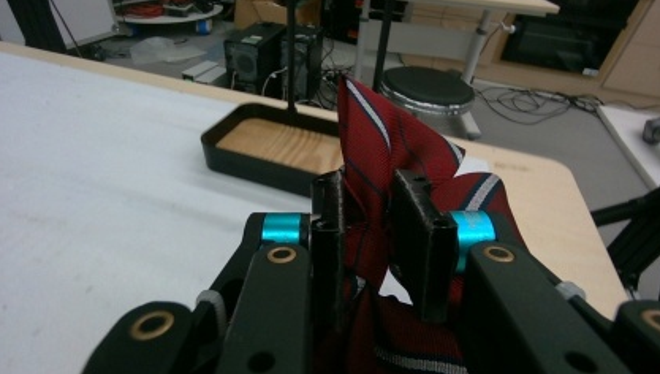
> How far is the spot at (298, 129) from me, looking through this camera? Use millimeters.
Estimated at 385 millimeters.
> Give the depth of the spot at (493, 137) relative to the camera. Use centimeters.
It's about 174.8 centimeters away.
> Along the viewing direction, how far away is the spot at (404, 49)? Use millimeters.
Maybe 1792 millimeters.
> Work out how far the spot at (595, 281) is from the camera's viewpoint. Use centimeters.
Estimated at 29.0 centimeters.
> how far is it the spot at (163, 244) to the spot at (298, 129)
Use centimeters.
Close to 18.9 centimeters.
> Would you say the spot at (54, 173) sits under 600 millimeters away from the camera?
Yes
